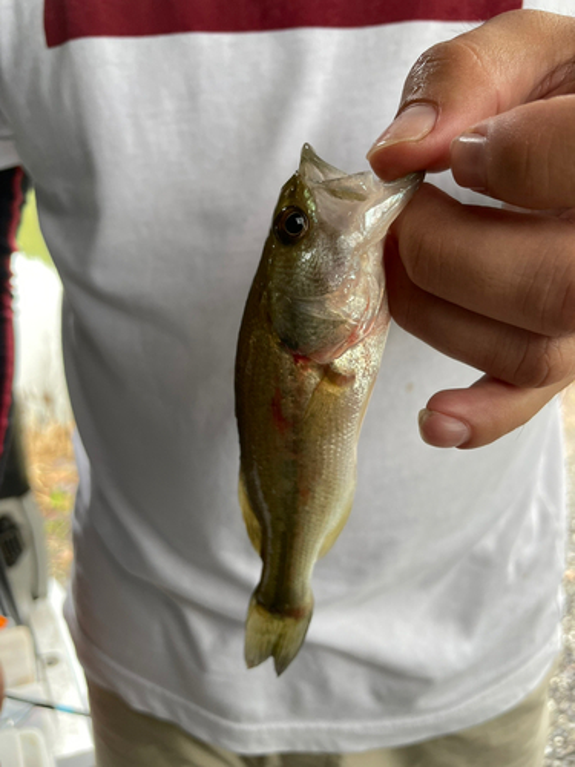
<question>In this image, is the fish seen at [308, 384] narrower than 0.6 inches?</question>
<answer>Nope.</answer>
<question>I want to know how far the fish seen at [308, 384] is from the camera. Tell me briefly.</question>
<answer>The depth of the fish seen at [308, 384] is 23.3 centimetres.</answer>
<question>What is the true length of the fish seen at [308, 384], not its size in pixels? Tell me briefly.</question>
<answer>In real life, the fish seen at [308, 384] is about 12.0 centimetres long.</answer>
